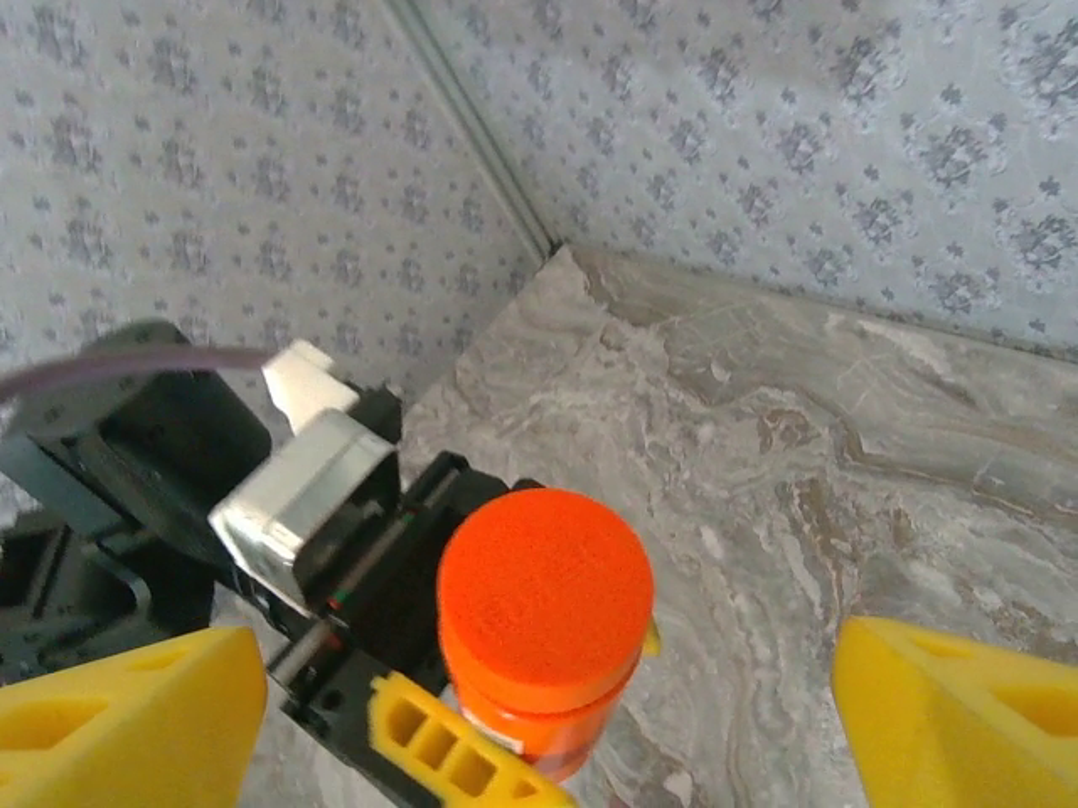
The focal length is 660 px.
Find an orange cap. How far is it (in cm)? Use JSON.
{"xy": [544, 573], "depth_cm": 14.8}
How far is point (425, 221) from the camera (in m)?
0.835
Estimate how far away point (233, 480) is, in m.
0.243
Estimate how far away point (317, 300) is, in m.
0.781
